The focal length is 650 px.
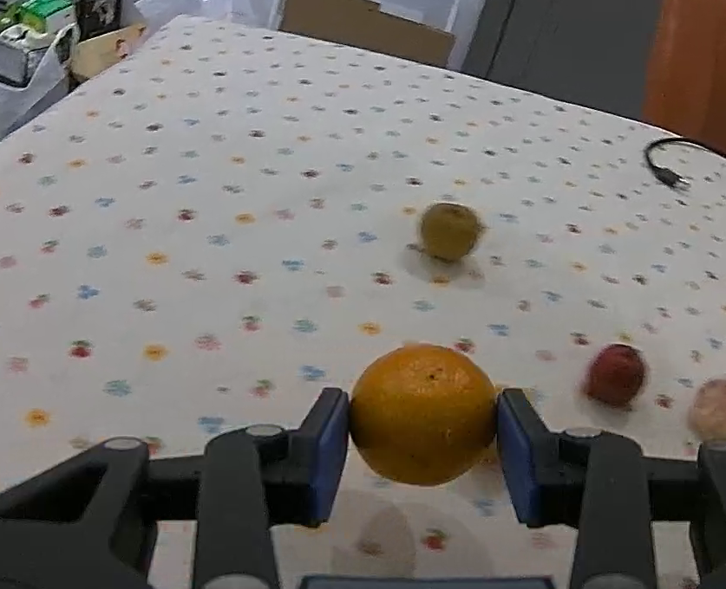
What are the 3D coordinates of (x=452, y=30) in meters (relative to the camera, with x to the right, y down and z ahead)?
(0.227, -0.694, 1.587)

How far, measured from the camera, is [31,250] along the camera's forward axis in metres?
0.235

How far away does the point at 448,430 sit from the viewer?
0.137 m

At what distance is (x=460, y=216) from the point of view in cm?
28.1

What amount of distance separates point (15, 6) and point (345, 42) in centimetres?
90.8

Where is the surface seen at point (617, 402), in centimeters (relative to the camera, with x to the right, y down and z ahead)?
(9.9, 4.4, 23.8)

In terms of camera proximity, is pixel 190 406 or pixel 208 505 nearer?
pixel 208 505

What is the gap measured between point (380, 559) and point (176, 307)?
0.384ft

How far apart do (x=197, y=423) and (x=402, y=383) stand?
86 millimetres

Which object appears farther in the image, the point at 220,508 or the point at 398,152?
the point at 398,152

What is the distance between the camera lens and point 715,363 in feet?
0.900

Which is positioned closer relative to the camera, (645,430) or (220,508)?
(220,508)

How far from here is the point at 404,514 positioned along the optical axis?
18.9 cm

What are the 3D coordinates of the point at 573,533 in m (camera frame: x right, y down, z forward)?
(0.067, 0.079, 0.193)

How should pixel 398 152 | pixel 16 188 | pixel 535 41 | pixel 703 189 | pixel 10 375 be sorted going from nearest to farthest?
pixel 10 375
pixel 16 188
pixel 398 152
pixel 703 189
pixel 535 41

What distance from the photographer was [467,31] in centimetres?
158.7

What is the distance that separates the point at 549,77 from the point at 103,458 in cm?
173.7

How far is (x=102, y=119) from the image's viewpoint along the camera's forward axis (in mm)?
319

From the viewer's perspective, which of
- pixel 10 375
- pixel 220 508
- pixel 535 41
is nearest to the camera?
pixel 220 508

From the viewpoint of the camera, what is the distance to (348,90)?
1.363 ft

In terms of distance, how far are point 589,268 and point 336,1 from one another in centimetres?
143.4

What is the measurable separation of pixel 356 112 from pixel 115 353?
0.239m

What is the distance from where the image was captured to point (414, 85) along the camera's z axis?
1.462 feet
